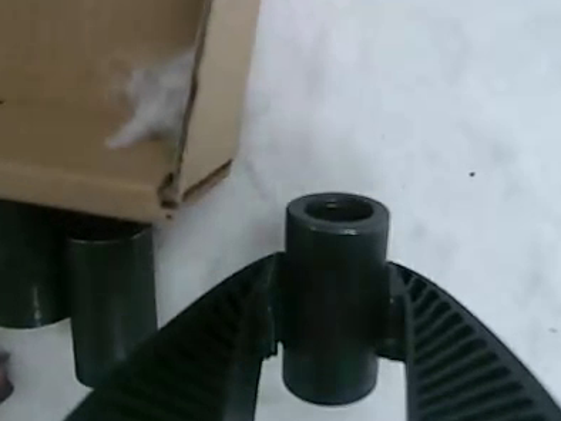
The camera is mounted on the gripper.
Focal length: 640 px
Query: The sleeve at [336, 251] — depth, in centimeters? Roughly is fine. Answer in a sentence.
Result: The sleeve at [336, 251] lies at roughly 11 centimeters from the camera.
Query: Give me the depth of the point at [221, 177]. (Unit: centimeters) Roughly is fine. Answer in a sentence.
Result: The picture puts the point at [221, 177] at a depth of 12 centimeters.
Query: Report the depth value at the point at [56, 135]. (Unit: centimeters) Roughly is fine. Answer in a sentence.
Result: The picture puts the point at [56, 135] at a depth of 11 centimeters.
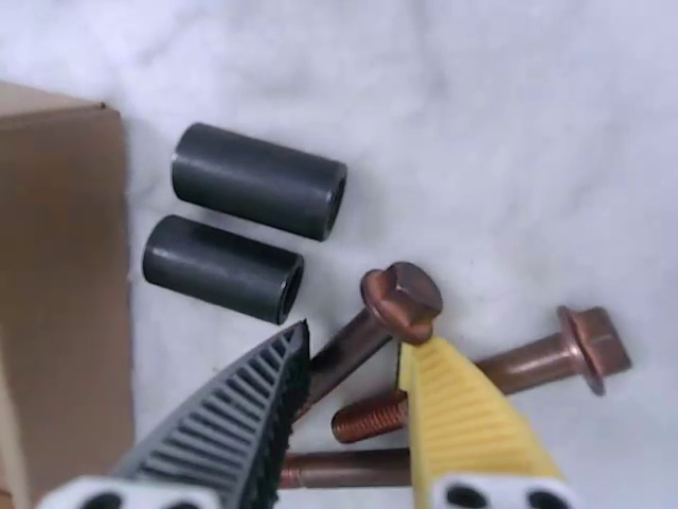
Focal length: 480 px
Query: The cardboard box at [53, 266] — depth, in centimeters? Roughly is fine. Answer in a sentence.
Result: The cardboard box at [53, 266] lies at roughly 13 centimeters from the camera.
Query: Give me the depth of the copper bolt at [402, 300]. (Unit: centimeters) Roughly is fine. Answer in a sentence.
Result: The picture puts the copper bolt at [402, 300] at a depth of 13 centimeters.
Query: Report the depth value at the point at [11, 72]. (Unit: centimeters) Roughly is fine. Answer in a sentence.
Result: The picture puts the point at [11, 72] at a depth of 14 centimeters.
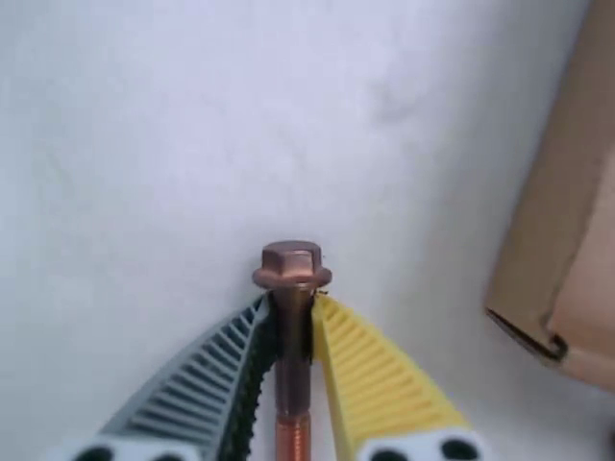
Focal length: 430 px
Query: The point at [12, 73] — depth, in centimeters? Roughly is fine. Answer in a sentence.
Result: The point at [12, 73] lies at roughly 15 centimeters from the camera.
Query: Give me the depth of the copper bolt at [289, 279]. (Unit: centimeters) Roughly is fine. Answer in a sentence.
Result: The picture puts the copper bolt at [289, 279] at a depth of 12 centimeters.
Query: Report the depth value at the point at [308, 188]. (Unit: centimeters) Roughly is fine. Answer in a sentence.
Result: The picture puts the point at [308, 188] at a depth of 14 centimeters.
